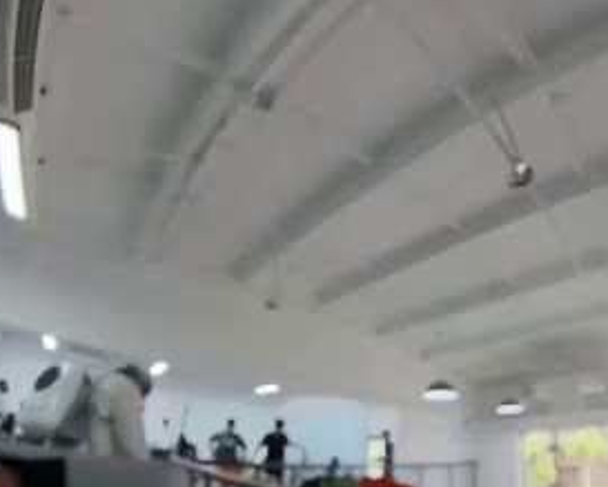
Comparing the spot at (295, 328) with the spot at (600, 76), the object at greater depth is the spot at (295, 328).
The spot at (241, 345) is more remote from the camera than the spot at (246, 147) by 1.53 meters.
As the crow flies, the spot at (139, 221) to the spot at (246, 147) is 1.73 meters.
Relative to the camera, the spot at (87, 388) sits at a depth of 1.08 meters.
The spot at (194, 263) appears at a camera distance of 4.69 meters.
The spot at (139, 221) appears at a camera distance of 3.90 meters.
